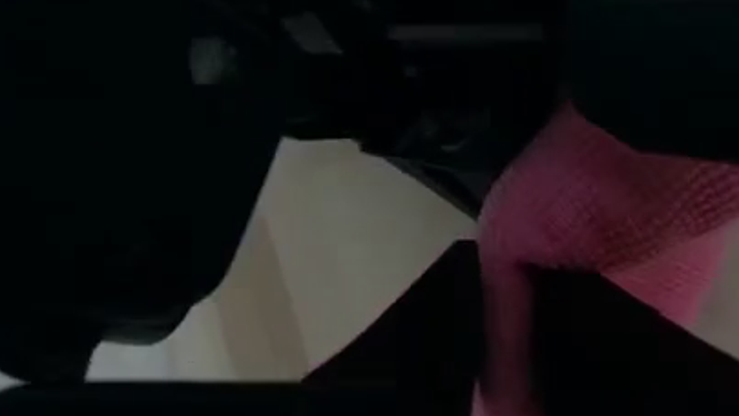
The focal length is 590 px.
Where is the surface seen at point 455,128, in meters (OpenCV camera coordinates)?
(0.015, -0.014, 0.099)

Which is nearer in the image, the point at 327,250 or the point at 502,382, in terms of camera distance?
the point at 502,382

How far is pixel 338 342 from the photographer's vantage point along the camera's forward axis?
0.613 feet

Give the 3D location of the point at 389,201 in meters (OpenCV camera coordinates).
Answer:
(0.006, -0.002, 0.178)

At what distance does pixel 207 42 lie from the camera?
0.198ft

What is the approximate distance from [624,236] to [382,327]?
44 mm

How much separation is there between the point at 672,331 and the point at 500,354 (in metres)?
0.034

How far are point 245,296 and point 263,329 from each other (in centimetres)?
1.2

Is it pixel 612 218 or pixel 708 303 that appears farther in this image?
pixel 708 303

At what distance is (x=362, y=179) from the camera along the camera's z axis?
7.10 inches

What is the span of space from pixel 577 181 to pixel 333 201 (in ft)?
0.342

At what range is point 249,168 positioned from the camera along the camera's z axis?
0.066 meters

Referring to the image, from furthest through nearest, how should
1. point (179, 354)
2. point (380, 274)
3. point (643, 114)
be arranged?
point (179, 354), point (380, 274), point (643, 114)

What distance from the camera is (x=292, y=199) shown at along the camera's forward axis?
0.190 m

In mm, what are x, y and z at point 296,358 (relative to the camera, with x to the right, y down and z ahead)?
(-22, 46, 192)

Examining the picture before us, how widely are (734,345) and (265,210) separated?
14.1 cm

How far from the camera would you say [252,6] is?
0.208 feet

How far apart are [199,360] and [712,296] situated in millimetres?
158

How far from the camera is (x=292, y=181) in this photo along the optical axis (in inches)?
7.45

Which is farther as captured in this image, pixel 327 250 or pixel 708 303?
pixel 327 250

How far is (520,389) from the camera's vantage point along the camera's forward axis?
0.096 metres

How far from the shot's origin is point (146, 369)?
21.4 centimetres

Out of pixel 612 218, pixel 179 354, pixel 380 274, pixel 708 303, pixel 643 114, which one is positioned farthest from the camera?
pixel 179 354
